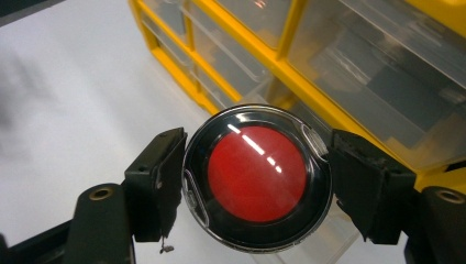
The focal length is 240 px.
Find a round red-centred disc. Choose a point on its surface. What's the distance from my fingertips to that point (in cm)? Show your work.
Where the fingertips would meet: pixel (251, 145), depth ≈ 11.2 cm
Round red-centred disc: pixel (256, 177), depth ≈ 8.0 cm
Ahead = object depth - fingertip depth = 8.0 - 11.2 = -3.2 cm
Right of the fingertips ≈ -0.1 cm
Down from the fingertips ≈ 0.9 cm
Distance = √(ahead² + right² + down²) = √((-3.2)² + (-0.1)² + 0.9²) = 3.3 cm
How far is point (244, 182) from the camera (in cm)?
7.9
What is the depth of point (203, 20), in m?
0.212
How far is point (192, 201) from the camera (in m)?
0.081
